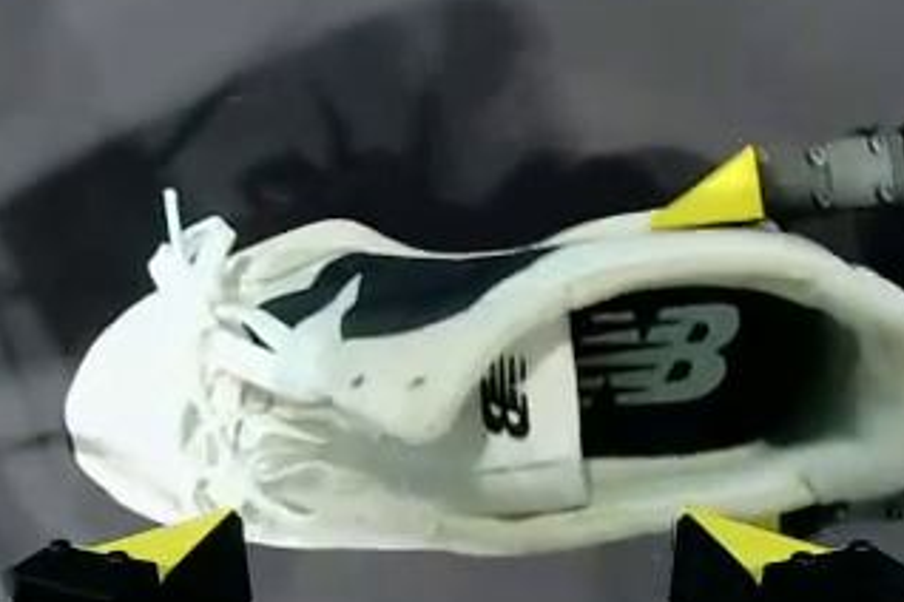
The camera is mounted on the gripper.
- sensor-to-insole distance (inches): 7
- depth to the tongue (inches): 5
